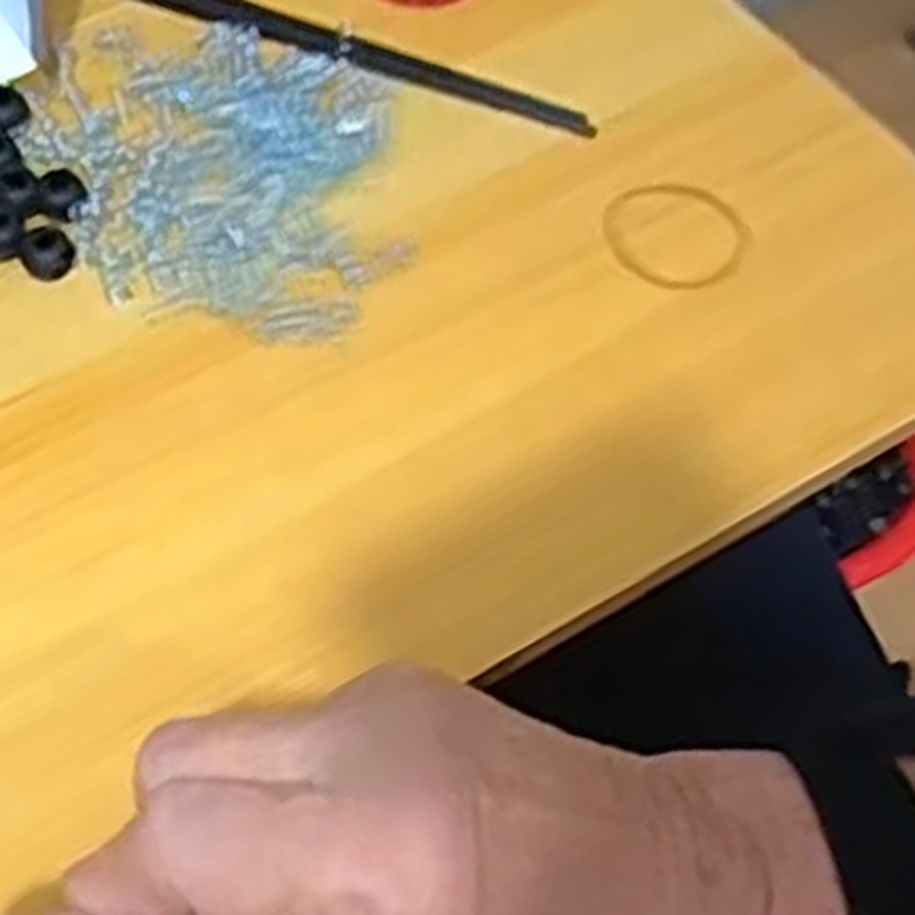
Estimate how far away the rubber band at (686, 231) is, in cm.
49.1
